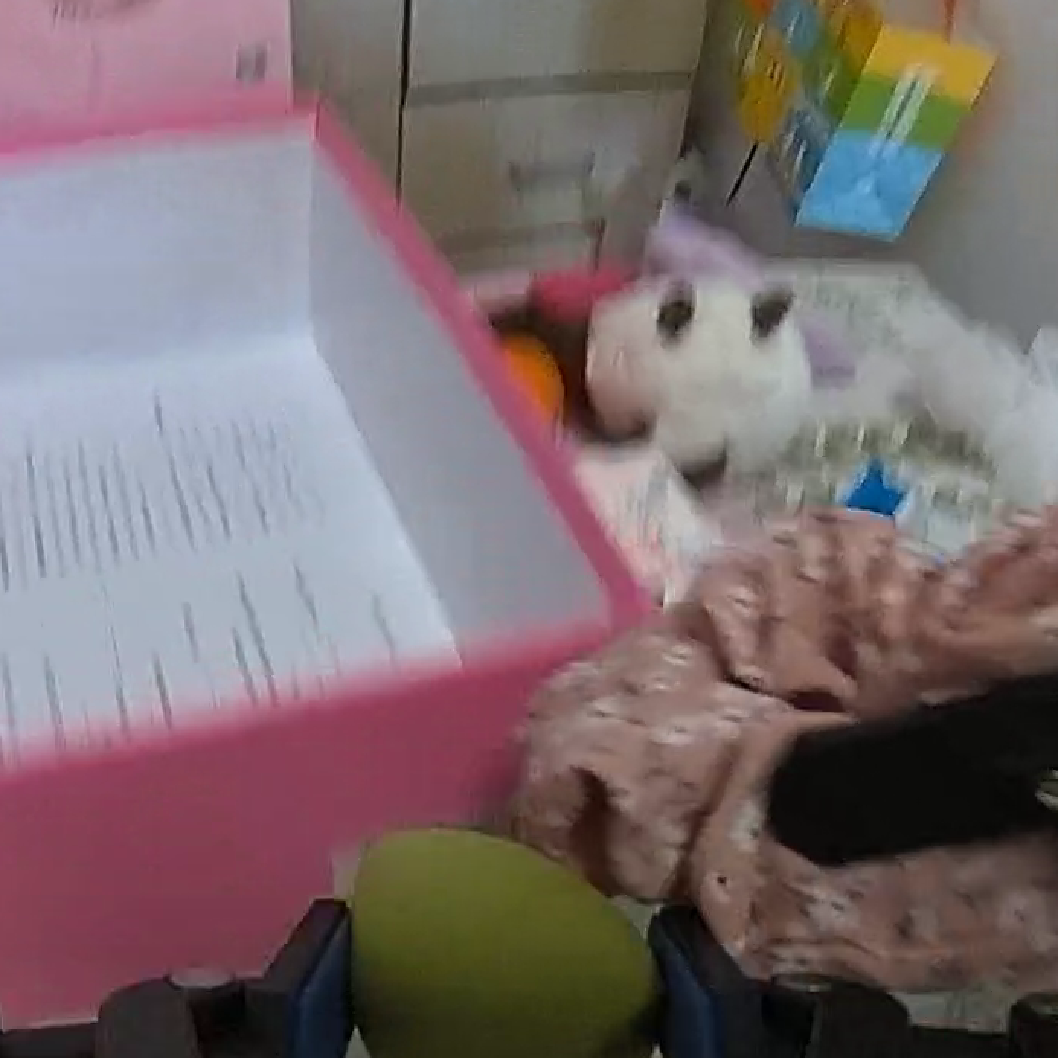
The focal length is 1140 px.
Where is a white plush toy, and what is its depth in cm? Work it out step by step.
Pixel: (705, 368)
Edges: (587, 373), (811, 381)
Apparent size = sqrt((811 - 587)^2 + (381 - 373)^2) = 224 px
Physical size ≈ 8.3 cm
Distance from the camera = focal length * physical size / apparent size = 1140 * 8.3 / 224 = 42.2 cm
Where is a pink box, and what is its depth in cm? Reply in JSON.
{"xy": [137, 546], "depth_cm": 37.7}
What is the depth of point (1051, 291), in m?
0.752
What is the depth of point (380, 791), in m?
0.232
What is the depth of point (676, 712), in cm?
15.5
